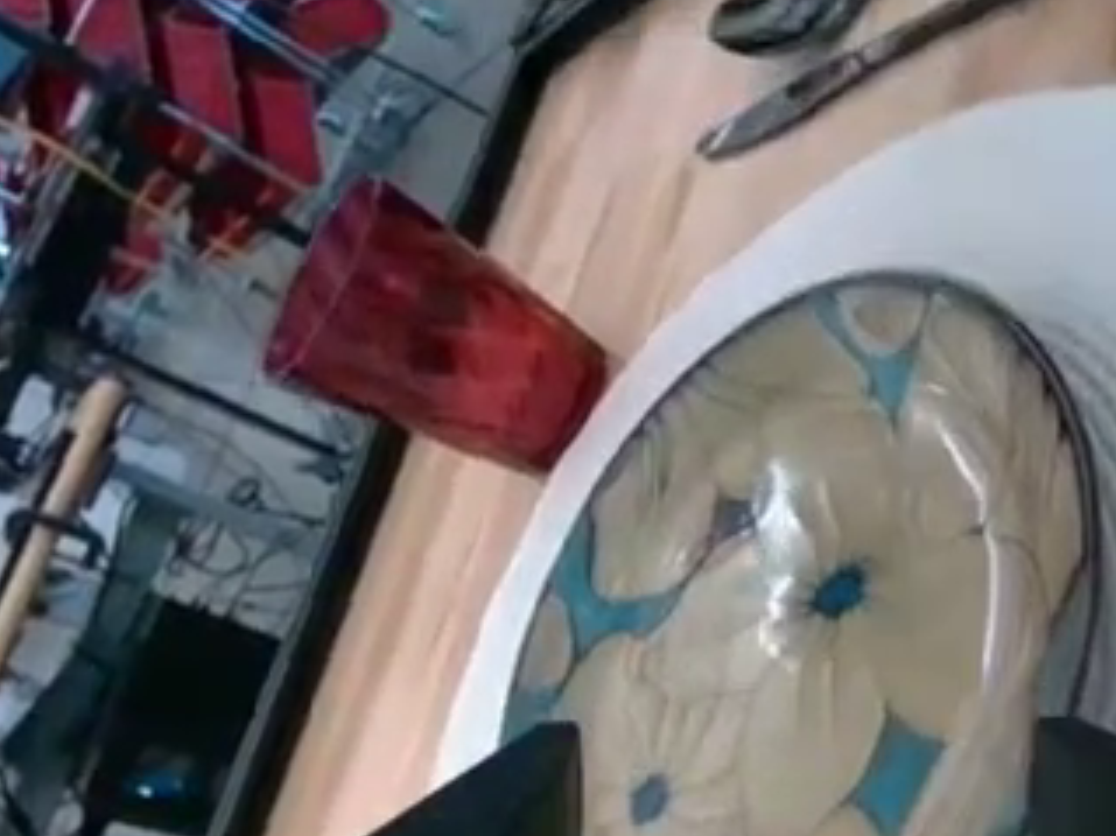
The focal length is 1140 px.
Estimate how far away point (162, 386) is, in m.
2.966
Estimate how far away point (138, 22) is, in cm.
396.5
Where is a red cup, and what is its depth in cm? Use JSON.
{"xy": [418, 334], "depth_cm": 42.5}
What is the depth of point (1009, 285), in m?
0.305
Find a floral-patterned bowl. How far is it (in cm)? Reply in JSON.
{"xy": [816, 617], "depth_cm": 30.5}
